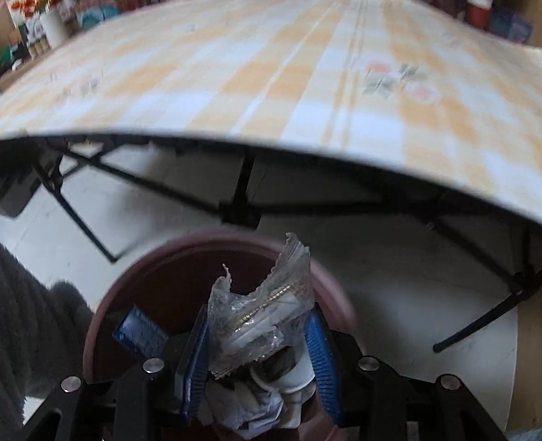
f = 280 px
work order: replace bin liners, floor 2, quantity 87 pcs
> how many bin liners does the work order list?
it lists 87 pcs.
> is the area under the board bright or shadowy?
fairly dim and shadowy
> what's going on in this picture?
a gripper is holding a crumpled piece of clear plastic over a round bin with some rubbish in it, underneath what looks like an ironing board.
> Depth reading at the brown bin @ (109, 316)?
Approximately 236mm.
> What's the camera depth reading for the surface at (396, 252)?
Approximately 633mm.
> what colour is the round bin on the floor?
dark reddish brown
